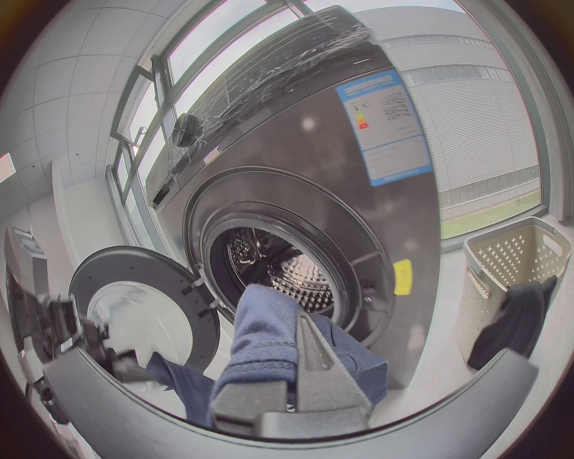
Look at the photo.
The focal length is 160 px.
> Quick one: depth of pixel (316, 165)? Reply in plain English.
Approximately 6.4 in.
> Who is nearer to the camera, pixel (338, 214) or pixel (224, 258)? Reply in plain English.
The nearer one is pixel (338, 214).
> Can you tell me whether pixel (178, 318) or pixel (335, 100) is closer to the camera? Reply in plain English.
The closer one is pixel (335, 100).
> What is the distance between the camera and pixel (184, 337)? Reply in plain English.
The depth is 12.1 in.
